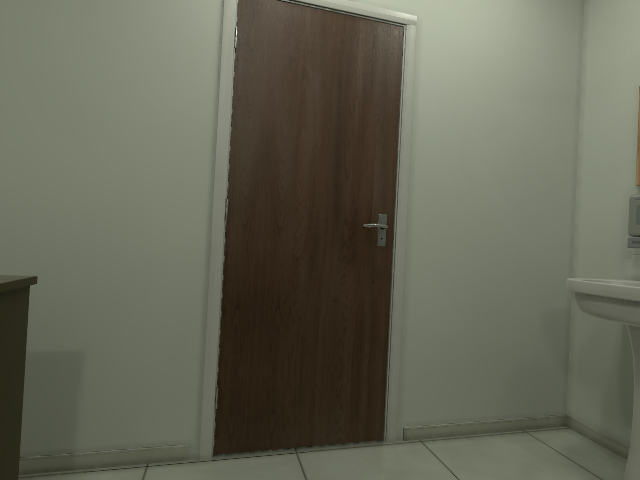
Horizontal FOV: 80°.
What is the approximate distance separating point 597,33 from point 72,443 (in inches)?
123.38

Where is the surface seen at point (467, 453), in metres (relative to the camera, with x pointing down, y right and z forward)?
(0.979, 0.677, 1.756)

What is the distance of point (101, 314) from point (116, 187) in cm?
50.7

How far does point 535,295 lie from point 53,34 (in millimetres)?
2497

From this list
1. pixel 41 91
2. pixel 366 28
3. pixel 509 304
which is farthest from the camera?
pixel 509 304

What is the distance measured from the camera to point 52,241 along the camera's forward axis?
4.825 feet

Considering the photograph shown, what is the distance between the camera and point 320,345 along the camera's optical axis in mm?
1744

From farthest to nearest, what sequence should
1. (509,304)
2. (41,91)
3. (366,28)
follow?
(509,304), (366,28), (41,91)

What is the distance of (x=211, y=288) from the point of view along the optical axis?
5.272 ft

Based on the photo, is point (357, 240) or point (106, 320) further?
point (357, 240)

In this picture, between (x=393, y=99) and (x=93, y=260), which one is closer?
(x=93, y=260)

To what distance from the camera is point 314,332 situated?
1737 mm

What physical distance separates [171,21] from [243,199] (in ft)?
2.567

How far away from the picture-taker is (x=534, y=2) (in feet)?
6.689

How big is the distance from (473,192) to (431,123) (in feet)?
1.343

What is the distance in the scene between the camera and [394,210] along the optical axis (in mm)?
1837

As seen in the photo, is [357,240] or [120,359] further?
[357,240]

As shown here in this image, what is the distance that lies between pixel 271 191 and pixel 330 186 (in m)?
0.273

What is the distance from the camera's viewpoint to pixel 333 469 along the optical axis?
1577 mm

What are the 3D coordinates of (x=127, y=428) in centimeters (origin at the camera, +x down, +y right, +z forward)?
(75.8, -77.4, 153.9)

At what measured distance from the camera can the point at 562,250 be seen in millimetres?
2089

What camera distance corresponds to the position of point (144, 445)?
1555 millimetres

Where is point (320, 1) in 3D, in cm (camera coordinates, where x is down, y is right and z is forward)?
(-107.6, 0.2, 172.6)
